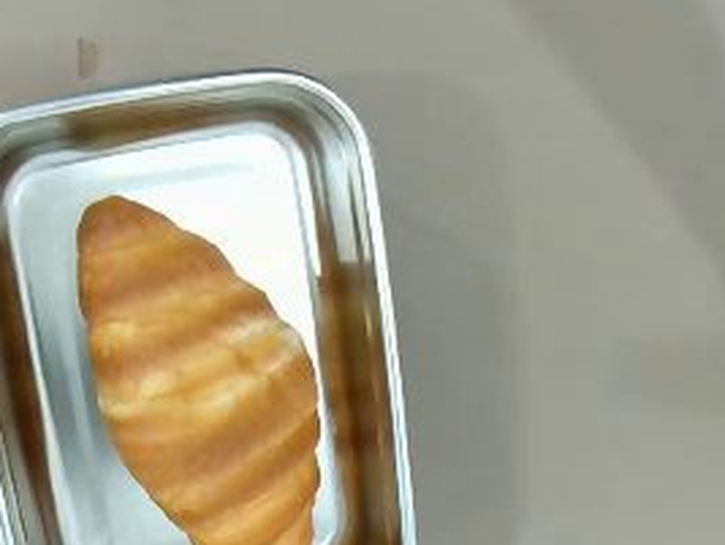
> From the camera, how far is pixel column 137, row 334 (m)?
0.292 m
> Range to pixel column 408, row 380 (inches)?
13.8 in
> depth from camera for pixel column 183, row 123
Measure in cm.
32.1 cm
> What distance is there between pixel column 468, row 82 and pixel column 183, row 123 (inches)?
4.0 in
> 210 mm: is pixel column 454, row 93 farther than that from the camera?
Yes
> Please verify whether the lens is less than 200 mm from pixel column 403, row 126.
No
